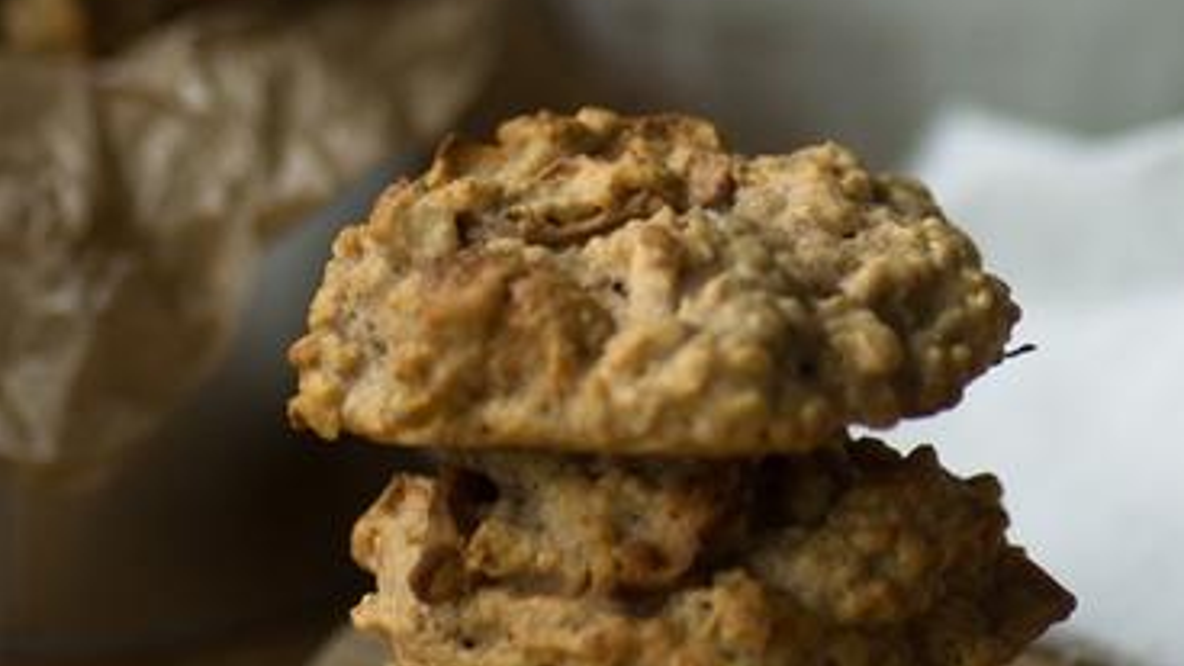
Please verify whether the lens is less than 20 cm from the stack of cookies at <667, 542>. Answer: No
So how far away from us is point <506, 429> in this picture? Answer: About 55 cm.
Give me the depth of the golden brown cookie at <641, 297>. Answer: Its depth is about 55 cm.
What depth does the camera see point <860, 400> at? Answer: 55 cm or so.
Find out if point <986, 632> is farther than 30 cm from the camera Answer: Yes
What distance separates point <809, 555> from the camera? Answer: Looks like 55 cm.
